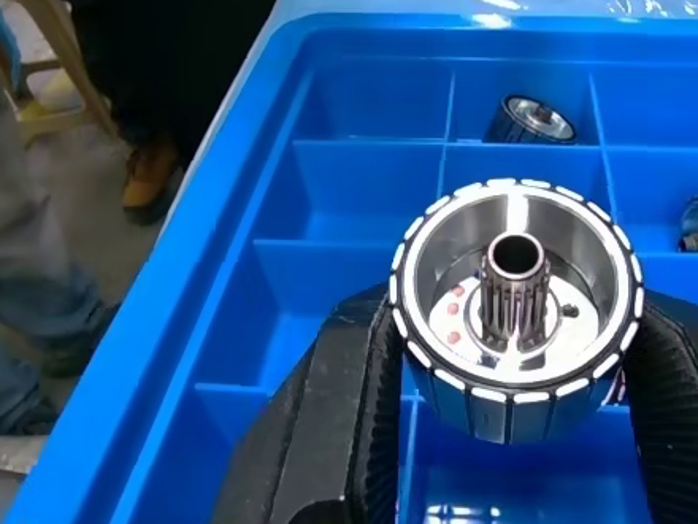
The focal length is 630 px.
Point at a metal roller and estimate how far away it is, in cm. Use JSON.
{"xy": [516, 307], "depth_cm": 8.0}
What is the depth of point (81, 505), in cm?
11.4
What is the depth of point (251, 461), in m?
0.062
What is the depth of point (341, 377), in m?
0.073
